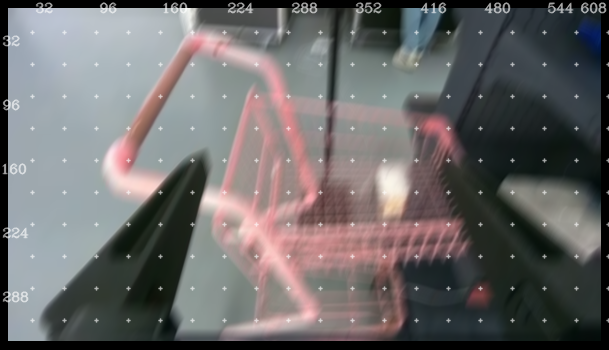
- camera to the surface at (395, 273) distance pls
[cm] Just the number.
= 107
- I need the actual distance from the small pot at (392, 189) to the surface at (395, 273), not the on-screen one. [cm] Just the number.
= 56
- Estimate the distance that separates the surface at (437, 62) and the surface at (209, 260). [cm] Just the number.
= 225
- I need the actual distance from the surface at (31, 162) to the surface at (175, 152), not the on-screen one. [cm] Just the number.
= 73
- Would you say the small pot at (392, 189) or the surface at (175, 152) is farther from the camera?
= surface at (175, 152)
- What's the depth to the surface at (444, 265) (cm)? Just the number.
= 111
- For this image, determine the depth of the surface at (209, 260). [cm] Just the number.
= 123
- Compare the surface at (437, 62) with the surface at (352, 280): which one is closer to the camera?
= surface at (352, 280)
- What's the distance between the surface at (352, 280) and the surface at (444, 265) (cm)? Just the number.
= 34
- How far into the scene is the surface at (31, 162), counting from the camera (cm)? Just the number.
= 160
